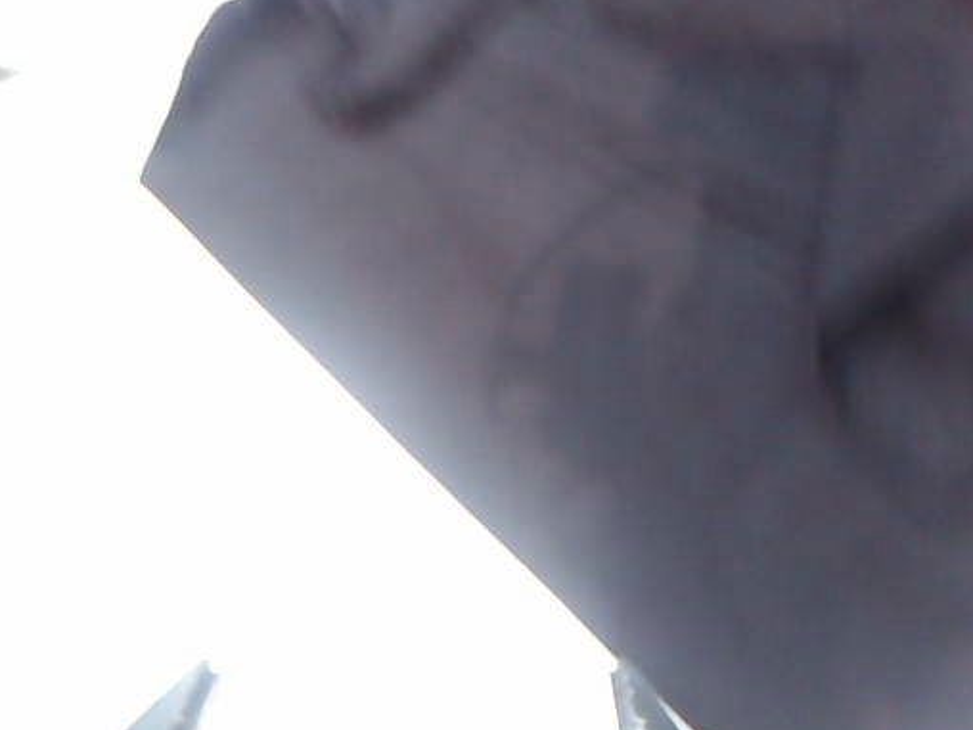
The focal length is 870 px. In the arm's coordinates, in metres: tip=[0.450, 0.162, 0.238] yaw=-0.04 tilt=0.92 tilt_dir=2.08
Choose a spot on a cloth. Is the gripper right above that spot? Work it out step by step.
Cloth: pixel (680, 338)
Where the gripper would land: (851, 600)
Error right in the image ≈ -0.049 m
Error up in the image ≈ 0.082 m
Image right, in the arm's axes = (cos(yaw), sin(yaw)) = (cos(-0.04), sin(-0.04)) = (0.999, -0.040)
Image up, in the arm's axes = (-sin(yaw), cos(yaw)) = (0.040, 0.999)
Move = error right × image right + error up × image up = -0.049 × (0.999, -0.040) + 0.082 × (0.040, 0.999) = (-0.046, 0.084) m
Goal = tip + move = (0.450, 0.162) + (-0.046, 0.084) = (0.404, 0.246) m
Distance to move = √((-0.046)² + 0.084²) = 0.096 m
Lined up (within 0.02 m)? 0.096 ≥ 0.02, so no
